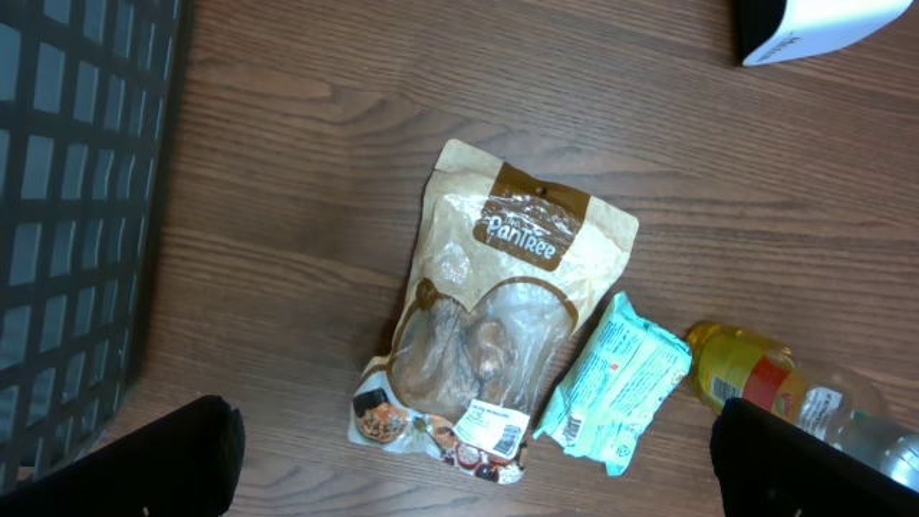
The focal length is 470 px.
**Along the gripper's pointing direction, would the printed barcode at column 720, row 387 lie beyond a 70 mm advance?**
yes

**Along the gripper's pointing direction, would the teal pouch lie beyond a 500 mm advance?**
no

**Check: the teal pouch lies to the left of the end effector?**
no

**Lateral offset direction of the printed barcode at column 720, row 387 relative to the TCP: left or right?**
right

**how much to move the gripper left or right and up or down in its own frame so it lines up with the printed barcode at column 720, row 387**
right 177 mm, down 145 mm

